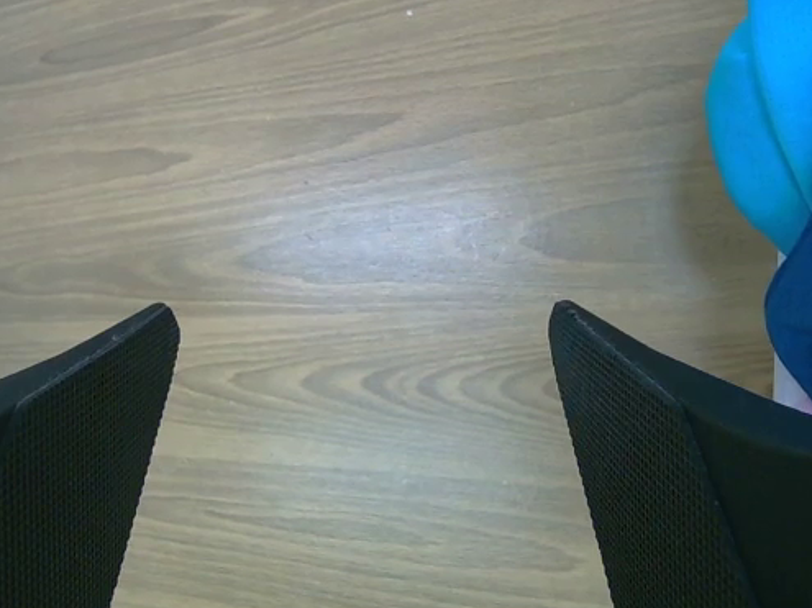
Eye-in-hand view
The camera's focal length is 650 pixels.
> Determine the left-right offset of the cloth @ (798, 69) from the fingertips. Answer in a sentence.
Seen from the wrist camera, the cloth @ (798, 69) is offset from the fingertips by 10.0 cm right.
> Along the viewing direction, how far away is the cloth @ (798, 69)? Answer in a sentence.
Along the camera's viewing axis, the cloth @ (798, 69) is 14.4 cm out.
